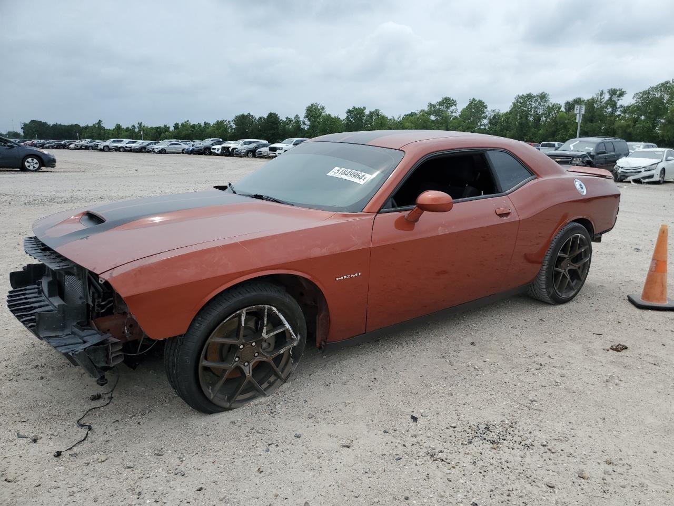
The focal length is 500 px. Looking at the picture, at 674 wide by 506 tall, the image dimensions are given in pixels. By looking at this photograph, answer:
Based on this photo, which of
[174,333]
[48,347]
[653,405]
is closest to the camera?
[174,333]

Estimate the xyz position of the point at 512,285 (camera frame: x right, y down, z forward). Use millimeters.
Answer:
(1448, 272, 4125)

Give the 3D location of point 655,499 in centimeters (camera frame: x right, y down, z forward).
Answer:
(141, 109, 220)

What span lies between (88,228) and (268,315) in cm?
118

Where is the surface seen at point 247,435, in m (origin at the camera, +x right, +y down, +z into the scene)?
(-0.47, 0.95, 2.60)

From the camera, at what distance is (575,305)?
4.62 m

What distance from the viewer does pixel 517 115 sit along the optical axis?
74062mm

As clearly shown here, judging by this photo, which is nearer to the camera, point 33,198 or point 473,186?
point 473,186

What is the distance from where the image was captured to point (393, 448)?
2518mm

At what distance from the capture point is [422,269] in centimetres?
334

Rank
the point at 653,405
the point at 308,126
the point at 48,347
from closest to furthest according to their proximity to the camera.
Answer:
the point at 653,405
the point at 48,347
the point at 308,126

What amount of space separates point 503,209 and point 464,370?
128 cm

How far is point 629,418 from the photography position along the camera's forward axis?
2.82 metres

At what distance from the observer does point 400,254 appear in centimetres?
319

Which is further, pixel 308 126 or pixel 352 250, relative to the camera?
pixel 308 126

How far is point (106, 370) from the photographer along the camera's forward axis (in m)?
2.64

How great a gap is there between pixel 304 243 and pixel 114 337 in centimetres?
112

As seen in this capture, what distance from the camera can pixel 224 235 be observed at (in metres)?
2.69

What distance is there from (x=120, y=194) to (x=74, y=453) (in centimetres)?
1043

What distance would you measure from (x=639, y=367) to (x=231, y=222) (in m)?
2.91

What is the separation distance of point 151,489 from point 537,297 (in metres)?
3.58

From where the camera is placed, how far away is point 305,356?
3.49 meters

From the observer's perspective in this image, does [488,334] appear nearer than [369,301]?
No
